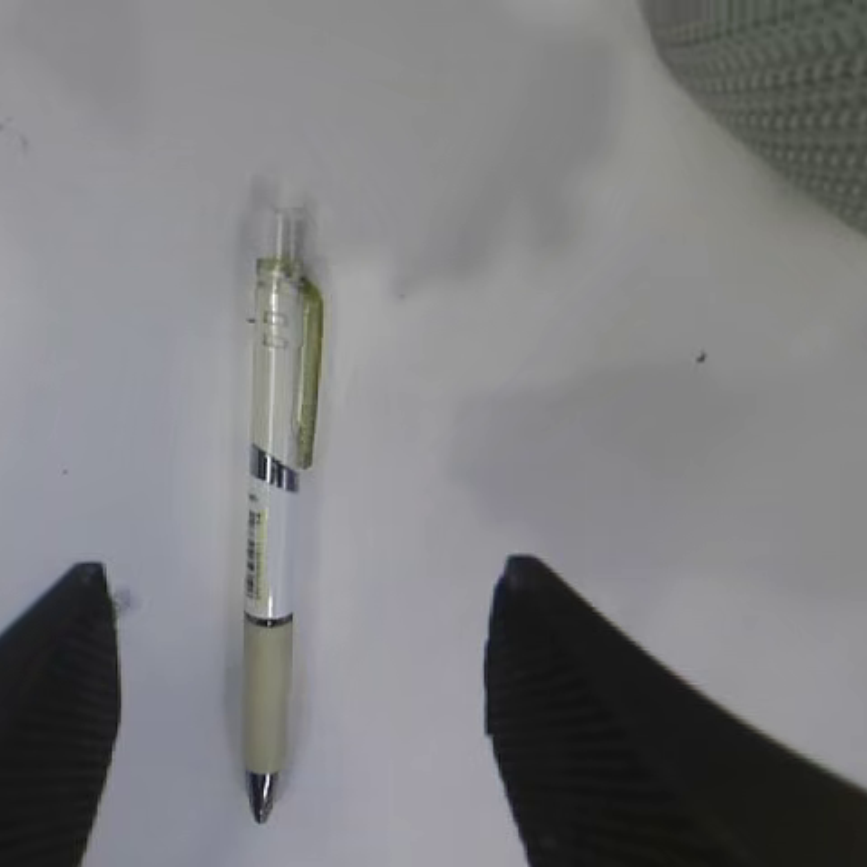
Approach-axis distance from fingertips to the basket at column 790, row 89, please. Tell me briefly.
Around 6.2 cm forward.
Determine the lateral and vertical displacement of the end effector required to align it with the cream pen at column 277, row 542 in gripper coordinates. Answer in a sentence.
Shift 0.4 cm left and 4.4 cm down.
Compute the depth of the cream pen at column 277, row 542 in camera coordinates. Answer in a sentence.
That's 20.9 cm.
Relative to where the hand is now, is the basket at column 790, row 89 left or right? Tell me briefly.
Right, no doubt.
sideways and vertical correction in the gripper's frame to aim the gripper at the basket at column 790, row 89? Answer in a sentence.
Move the gripper 8.7 cm right and 5.8 cm up.
